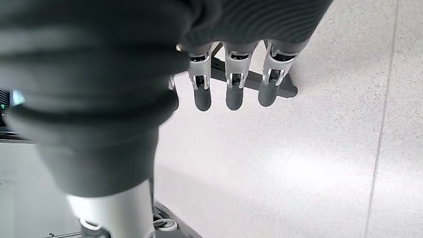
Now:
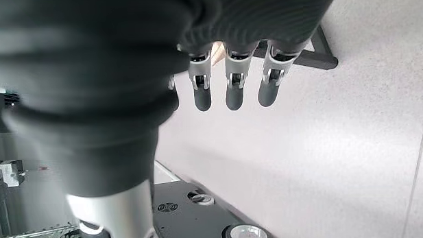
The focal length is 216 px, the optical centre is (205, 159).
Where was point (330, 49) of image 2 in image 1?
[290, 78]
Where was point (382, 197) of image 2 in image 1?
[339, 228]
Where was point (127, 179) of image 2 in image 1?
on the gripper
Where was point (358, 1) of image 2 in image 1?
[315, 35]
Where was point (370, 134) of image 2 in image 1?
[327, 162]
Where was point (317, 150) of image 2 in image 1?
[278, 176]
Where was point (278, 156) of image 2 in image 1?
[241, 181]
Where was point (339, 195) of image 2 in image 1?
[298, 223]
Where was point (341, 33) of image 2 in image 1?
[300, 64]
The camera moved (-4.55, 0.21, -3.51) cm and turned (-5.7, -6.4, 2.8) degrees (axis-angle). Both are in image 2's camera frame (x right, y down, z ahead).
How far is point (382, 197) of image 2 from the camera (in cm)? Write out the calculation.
Match in image 1: (339, 228)
Lens distortion: small
Without the rotation = (339, 228) rotated by (5.7, 6.4, -2.8) degrees = (374, 202)
Shift in x = 374 - 382 = -8 px, too small to triangulate
Depth ≈ 47.9 cm
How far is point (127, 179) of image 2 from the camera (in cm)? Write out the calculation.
Match in image 1: it moves with the camera, so can't triangulate
Depth ≈ 6.1 cm
